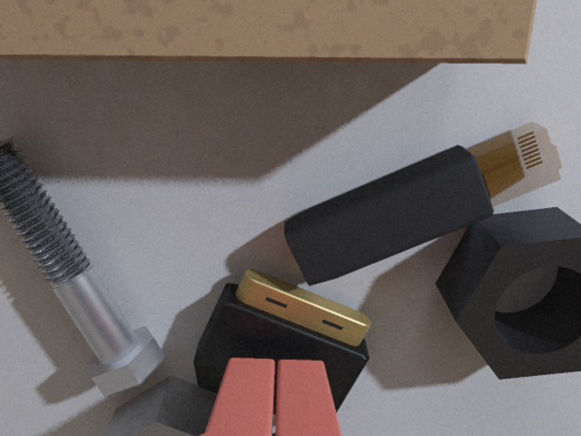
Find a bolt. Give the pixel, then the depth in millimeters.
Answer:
[75,281], 114 millimeters

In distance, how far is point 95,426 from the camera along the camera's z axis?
143mm

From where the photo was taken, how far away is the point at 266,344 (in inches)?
4.79

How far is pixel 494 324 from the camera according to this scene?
0.112 meters

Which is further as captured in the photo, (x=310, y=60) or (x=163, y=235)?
(x=163, y=235)

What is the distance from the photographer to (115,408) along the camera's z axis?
14.1 centimetres

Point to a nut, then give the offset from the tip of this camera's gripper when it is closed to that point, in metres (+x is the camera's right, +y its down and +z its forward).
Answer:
(494,268), offset (0.044, -0.025, -0.009)

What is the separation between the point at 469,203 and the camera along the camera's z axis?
0.108 meters

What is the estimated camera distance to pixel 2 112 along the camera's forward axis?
0.113m

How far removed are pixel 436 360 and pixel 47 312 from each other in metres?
0.097

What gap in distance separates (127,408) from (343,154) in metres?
0.084

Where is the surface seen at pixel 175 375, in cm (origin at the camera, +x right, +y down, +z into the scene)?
(-2.9, 4.0, 13.7)

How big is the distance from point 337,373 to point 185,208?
2.04 inches

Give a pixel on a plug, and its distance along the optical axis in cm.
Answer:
(281, 332), 12.1 cm

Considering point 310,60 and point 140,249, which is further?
point 140,249

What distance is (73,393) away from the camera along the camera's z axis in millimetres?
139

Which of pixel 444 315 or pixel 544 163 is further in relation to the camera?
pixel 444 315

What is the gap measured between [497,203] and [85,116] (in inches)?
3.46

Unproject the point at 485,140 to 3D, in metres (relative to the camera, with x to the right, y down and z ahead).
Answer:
(0.042, -0.017, 0.115)

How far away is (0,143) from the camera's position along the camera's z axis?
0.343 feet
